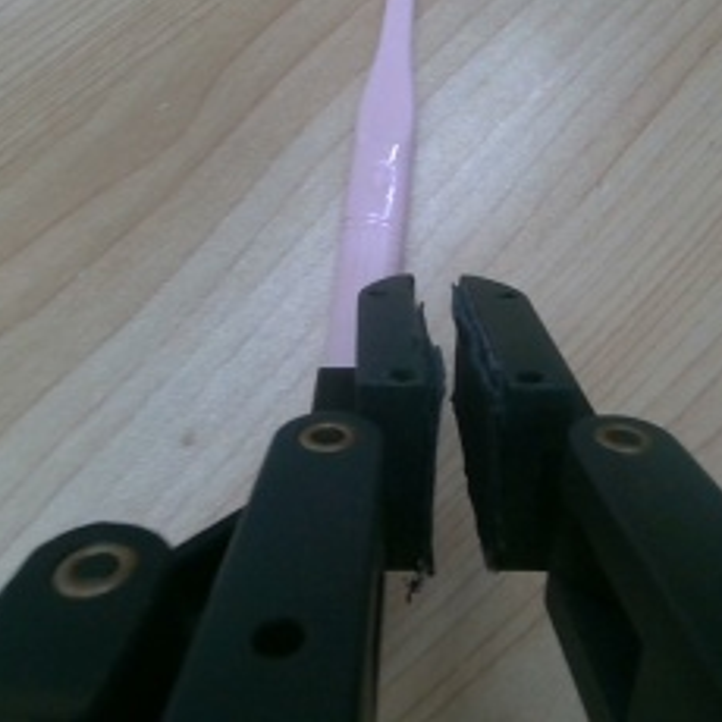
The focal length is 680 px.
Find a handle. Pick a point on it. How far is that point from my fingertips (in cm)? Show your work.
Where the fingertips would meet: at (453, 357), depth ≈ 11.2 cm
Handle: at (381, 142), depth ≈ 14.2 cm
Forward = object depth - fingertip depth = 14.2 - 11.2 = 3.0 cm
Right of the fingertips ≈ -1.2 cm
Down from the fingertips ≈ -4.4 cm
Straight-line distance = √(forward² + right² + down²) = √(3.0² + (-1.2)² + (-4.4)²) = 5.5 cm
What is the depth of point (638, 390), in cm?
13.2
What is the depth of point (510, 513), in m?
0.083
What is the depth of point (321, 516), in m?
0.063
